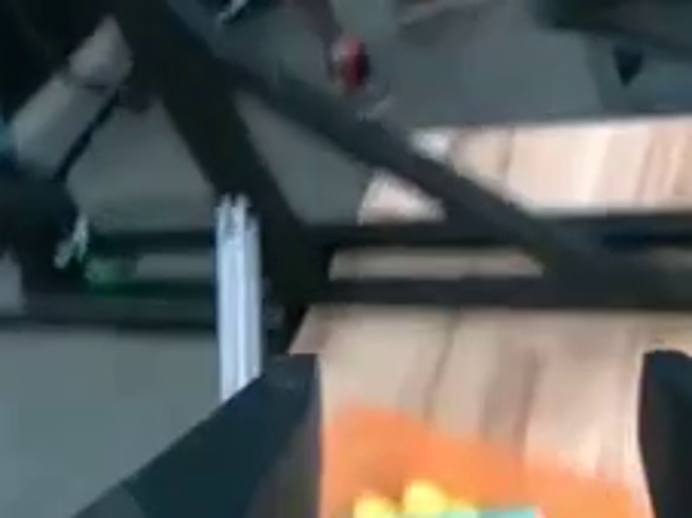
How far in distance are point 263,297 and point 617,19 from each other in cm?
54.0

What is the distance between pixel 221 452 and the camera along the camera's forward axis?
81mm

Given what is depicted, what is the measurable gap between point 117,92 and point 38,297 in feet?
7.661

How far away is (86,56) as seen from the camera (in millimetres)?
3240

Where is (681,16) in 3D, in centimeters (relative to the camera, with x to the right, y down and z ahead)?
(5.8, -4.2, 16.6)

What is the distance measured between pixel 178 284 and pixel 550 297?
0.296 metres

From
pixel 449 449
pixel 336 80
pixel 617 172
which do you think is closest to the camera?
pixel 449 449

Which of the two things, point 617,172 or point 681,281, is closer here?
point 681,281

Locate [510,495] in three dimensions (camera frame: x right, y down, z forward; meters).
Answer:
(0.089, 0.127, 0.531)

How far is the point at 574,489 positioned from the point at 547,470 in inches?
0.73

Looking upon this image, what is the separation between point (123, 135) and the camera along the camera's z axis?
2.855 m

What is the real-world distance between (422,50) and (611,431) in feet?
6.736

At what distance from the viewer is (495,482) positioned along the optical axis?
21.23 inches

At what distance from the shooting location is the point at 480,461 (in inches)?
21.67

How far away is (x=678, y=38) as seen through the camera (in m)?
0.167

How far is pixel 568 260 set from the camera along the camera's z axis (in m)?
0.583

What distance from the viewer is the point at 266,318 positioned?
70.6cm

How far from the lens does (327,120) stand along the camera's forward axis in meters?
0.576

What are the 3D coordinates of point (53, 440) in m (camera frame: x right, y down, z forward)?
(-0.574, 0.358, 2.004)

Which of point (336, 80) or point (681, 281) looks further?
point (336, 80)

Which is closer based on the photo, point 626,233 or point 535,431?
point 535,431

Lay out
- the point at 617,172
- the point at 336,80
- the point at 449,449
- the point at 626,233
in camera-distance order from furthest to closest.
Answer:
the point at 336,80, the point at 617,172, the point at 626,233, the point at 449,449
